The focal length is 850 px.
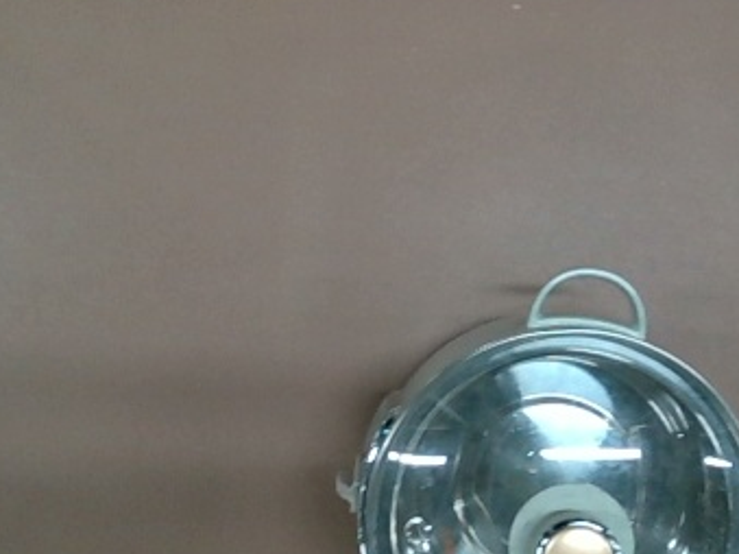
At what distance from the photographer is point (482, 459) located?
0.577 metres

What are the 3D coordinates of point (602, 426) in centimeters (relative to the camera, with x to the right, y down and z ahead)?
(16.3, 10.4, 57.0)

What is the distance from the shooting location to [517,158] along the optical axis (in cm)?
61.6

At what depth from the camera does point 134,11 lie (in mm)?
649

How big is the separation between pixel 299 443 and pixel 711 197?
1.165ft

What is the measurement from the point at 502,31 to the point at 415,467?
32.0cm

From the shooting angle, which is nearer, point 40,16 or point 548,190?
point 548,190

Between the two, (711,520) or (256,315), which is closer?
(711,520)

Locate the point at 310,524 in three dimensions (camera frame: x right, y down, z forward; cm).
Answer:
(-4.3, 18.4, 62.9)

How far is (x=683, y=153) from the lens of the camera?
1.978 ft

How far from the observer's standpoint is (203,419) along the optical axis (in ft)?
2.095

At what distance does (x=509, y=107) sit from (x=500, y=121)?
1.2 cm

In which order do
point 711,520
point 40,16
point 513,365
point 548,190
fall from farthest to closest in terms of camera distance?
point 40,16 > point 548,190 > point 513,365 > point 711,520

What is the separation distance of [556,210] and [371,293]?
5.87 inches

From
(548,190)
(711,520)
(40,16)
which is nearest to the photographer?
(711,520)

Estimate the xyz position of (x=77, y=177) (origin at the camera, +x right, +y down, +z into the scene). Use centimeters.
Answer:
(-21.0, -7.1, 65.2)

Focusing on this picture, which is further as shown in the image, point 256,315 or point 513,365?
point 256,315

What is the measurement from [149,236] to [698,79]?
42.0 cm

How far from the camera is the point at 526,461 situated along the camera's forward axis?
57.6cm

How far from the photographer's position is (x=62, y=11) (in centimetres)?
65.5

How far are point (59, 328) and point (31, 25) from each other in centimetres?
22.1

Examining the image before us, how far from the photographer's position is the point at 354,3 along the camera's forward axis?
632 millimetres

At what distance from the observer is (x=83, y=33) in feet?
2.142
